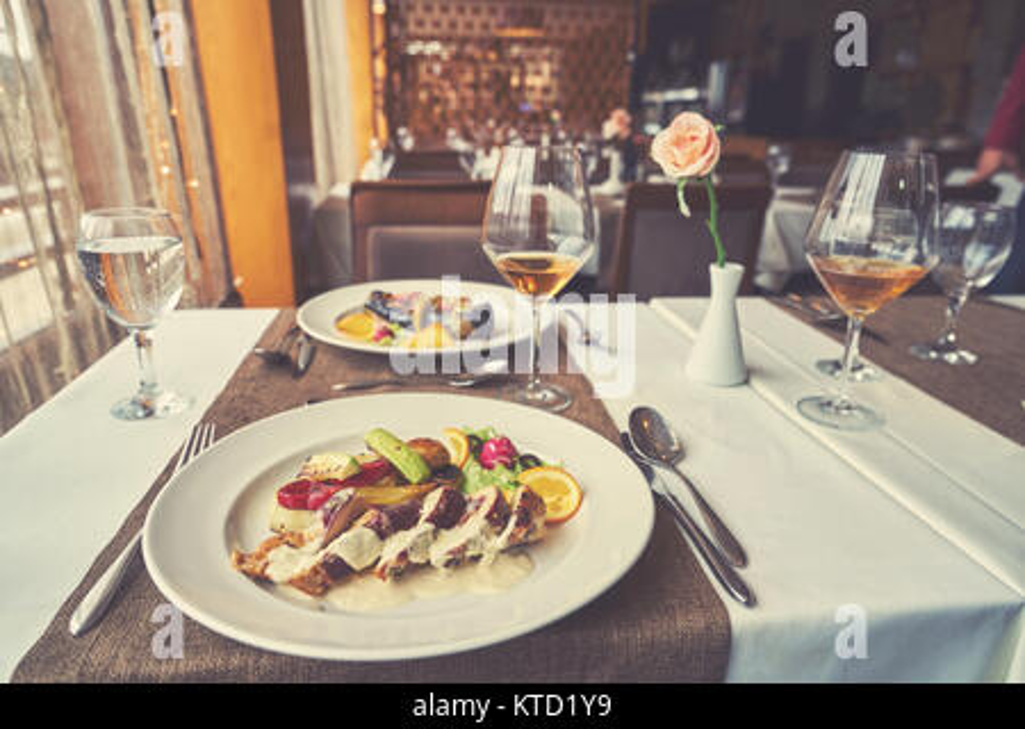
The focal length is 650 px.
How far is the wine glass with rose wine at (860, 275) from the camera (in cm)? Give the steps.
Opposite edges: (876, 149), (860, 430)
True size across the line of sight ≈ 31.0 cm
Apparent size = √((876 − 860)² + (430 − 149)²) = 281 px
Distance from the camera = focal length × true size ÷ apparent size = 650 × 31.0 ÷ 281 = 71.7 cm
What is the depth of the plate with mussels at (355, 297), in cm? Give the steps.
Opposite edges: (295, 320), (528, 312)
True size across the line of sight ≈ 36.6 cm
Apparent size = √((528 − 295)² + (320 − 312)²) = 233 px
Distance from the camera = focal length × true size ÷ apparent size = 650 × 36.6 ÷ 233 = 102.1 cm
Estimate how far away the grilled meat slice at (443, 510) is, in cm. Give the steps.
Opposite edges: (421, 508), (466, 508)
True size across the line of sight ≈ 3.5 cm
Apparent size = 466 − 421 = 45 px
Distance from the camera = focal length × true size ÷ apparent size = 650 × 3.5 ÷ 45 = 50.6 cm
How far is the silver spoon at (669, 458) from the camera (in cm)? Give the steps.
Opposite edges: (632, 408), (746, 567)
True size across the line of sight ≈ 20.7 cm
Apparent size = √((746 − 632)² + (567 − 408)²) = 196 px
Distance from the camera = focal length × true size ÷ apparent size = 650 × 20.7 ÷ 196 = 68.6 cm
